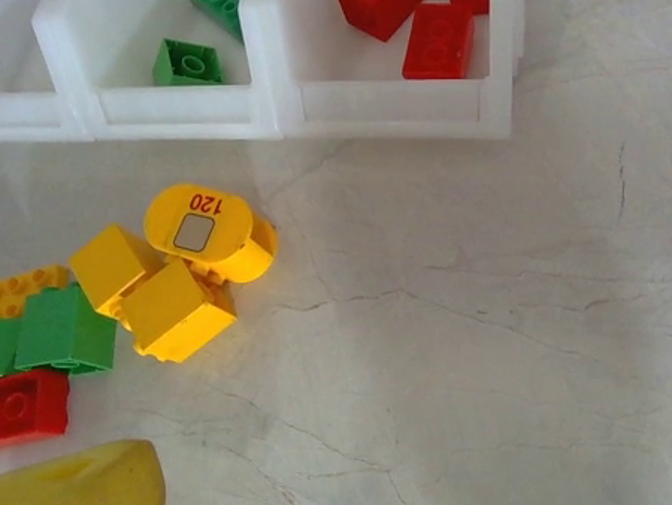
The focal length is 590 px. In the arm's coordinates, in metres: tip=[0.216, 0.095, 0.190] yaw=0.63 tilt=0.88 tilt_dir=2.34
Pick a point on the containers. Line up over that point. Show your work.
Containers: at (269, 112)
Where the gripper would land: (497, 490)
Error right in the image ≈ -0.105 m
Error up in the image ≈ 0.183 m
Image right, in the arm's axes = (cos(yaw), sin(yaw)) = (cos(0.63), sin(0.63)) = (0.808, 0.589)
Image up, in the arm's axes = (-sin(yaw), cos(yaw)) = (-0.589, 0.808)
Move = error right × image right + error up × image up = -0.105 × (0.808, 0.589) + 0.183 × (-0.589, 0.808) = (-0.193, 0.086) m
New position = tip + move = (0.216, 0.095) + (-0.193, 0.086) = (0.023, 0.181) m
Distance to move = √((-0.193)² + 0.086²) = 0.211 m
Lined up already (within 0.02 m)? 0.211 ≥ 0.02, so no
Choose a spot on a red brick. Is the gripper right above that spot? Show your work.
Red brick: at (8, 411)
Where the gripper would land: (497, 490)
Error right in the image ≈ -0.242 m
Error up in the image ≈ 0.038 m
Image right, in the arm's axes = (cos(yaw), sin(yaw)) = (cos(0.63), sin(0.63)) = (0.808, 0.589)
Image up, in the arm's axes = (-sin(yaw), cos(yaw)) = (-0.589, 0.808)
Move = error right × image right + error up × image up = -0.242 × (0.808, 0.589) + 0.038 × (-0.589, 0.808) = (-0.218, -0.112) m
New position = tip + move = (0.216, 0.095) + (-0.218, -0.112) = (-0.002, -0.017) m
Distance to move = √((-0.218)² + (-0.112)²) = 0.245 m
Lined up (within 0.02 m)? 0.245 ≥ 0.02, so no
